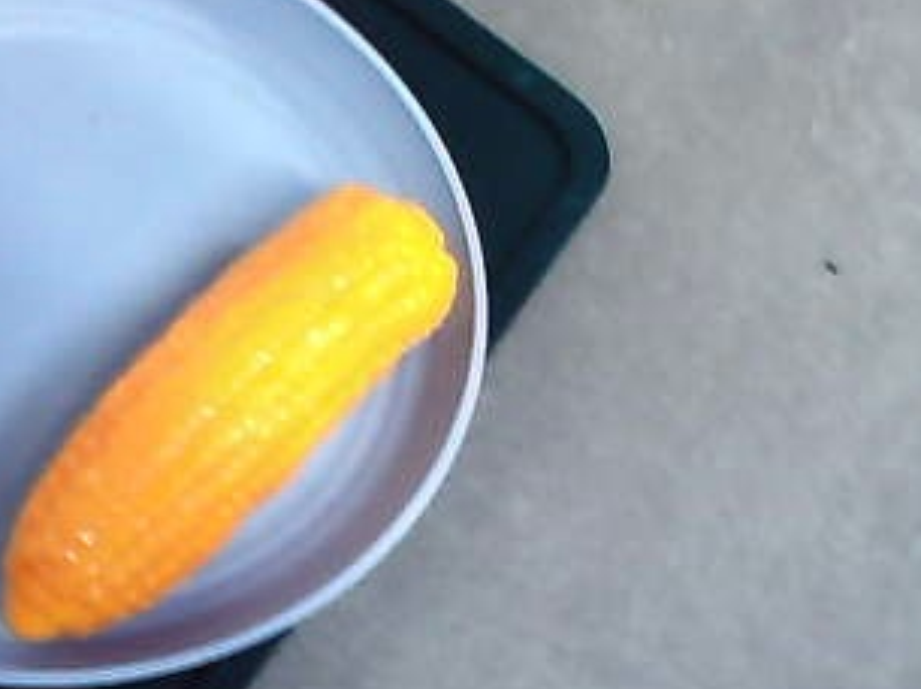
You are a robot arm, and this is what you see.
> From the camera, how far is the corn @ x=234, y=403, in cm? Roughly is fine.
around 32 cm
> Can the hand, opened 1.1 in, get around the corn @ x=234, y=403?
no
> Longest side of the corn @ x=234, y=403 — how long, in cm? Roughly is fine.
around 14 cm
